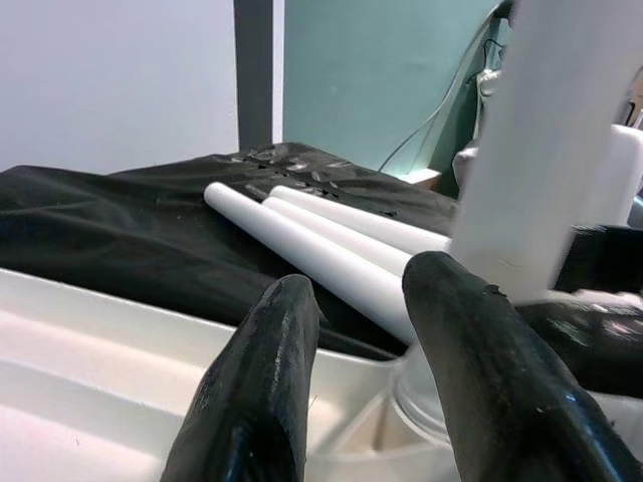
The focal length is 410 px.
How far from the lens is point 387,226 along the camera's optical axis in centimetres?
38.4

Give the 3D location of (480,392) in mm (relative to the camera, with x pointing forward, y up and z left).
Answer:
(63, -23, -24)

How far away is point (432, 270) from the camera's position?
0.305 ft

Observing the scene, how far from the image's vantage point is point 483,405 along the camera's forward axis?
0.062 m

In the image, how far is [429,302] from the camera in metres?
0.082

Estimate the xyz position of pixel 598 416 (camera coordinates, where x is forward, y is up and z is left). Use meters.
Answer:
(0.056, -0.024, -0.037)

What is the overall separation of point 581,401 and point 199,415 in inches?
2.14

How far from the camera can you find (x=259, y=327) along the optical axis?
72mm

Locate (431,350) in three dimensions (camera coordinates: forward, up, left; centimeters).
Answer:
(8.0, -2.2, -2.1)

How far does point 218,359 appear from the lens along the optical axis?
7.5cm

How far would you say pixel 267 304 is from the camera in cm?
8.2

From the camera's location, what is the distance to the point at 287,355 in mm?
66

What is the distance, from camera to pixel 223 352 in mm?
75
